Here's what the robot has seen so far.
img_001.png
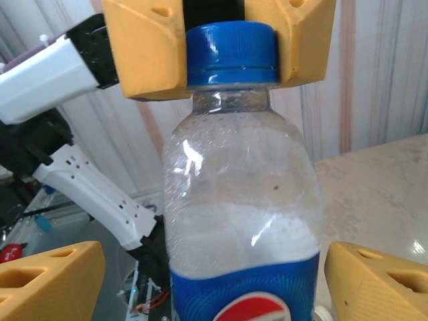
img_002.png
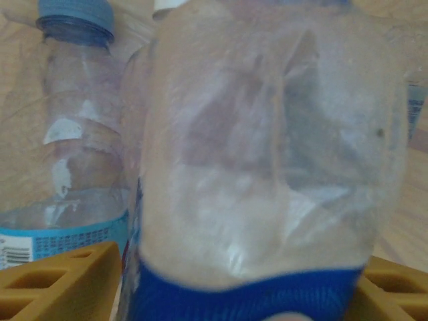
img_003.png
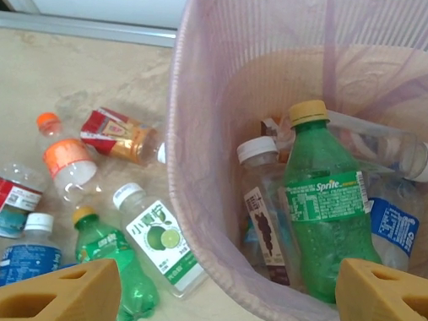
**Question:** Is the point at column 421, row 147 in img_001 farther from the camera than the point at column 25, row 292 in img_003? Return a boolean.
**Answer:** true

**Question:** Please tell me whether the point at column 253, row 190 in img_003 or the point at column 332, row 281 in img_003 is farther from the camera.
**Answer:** point at column 253, row 190 in img_003

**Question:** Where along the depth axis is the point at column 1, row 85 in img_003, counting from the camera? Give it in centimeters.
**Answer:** 58.4

